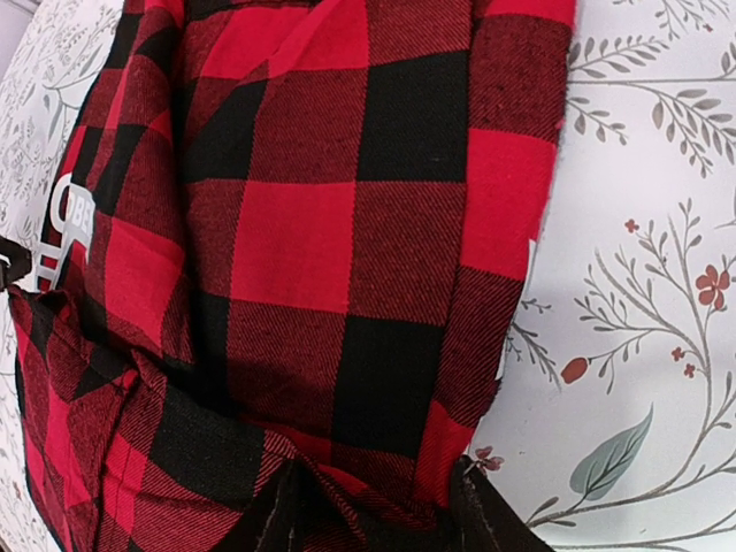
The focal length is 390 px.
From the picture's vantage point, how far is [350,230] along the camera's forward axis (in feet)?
0.359

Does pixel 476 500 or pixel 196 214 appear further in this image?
pixel 196 214

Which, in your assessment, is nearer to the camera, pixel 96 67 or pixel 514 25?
pixel 514 25

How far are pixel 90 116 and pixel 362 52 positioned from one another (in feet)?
0.562

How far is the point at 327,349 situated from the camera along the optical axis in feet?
0.366

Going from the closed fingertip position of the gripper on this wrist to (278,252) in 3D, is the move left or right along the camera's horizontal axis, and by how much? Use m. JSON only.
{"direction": "left", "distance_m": 0.029}

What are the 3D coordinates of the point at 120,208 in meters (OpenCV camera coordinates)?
(-0.091, -0.024, 0.122)

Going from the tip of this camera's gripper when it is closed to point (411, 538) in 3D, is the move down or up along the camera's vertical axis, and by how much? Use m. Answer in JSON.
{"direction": "down", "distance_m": 0.017}

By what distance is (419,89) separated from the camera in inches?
4.00

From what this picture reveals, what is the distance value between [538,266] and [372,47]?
0.083m

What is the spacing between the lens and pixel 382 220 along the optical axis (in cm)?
10.6

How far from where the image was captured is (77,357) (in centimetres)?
12.2

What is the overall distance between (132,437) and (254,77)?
0.438 feet

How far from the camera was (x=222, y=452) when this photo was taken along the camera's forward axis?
9.9cm

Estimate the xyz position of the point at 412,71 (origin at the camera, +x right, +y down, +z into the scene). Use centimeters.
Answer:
(1.2, -5.8, 10.3)

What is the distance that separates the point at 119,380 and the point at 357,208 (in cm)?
10.2

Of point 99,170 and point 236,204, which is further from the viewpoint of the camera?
point 99,170

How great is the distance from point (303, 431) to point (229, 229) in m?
0.067

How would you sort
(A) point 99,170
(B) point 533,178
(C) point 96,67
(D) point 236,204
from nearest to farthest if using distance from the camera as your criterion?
1. (B) point 533,178
2. (D) point 236,204
3. (A) point 99,170
4. (C) point 96,67

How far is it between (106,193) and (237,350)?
84 mm

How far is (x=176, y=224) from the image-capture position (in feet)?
0.398

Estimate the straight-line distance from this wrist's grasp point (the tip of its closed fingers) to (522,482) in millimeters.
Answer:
45

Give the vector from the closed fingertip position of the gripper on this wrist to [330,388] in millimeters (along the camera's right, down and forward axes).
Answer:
(-13, -19, 17)

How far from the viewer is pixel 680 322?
0.088 metres

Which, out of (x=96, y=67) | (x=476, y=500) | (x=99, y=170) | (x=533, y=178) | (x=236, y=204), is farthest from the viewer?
(x=96, y=67)

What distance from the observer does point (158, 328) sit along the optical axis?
114mm

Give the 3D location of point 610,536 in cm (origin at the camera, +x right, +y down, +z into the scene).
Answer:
(7.4, 8.0, 8.6)
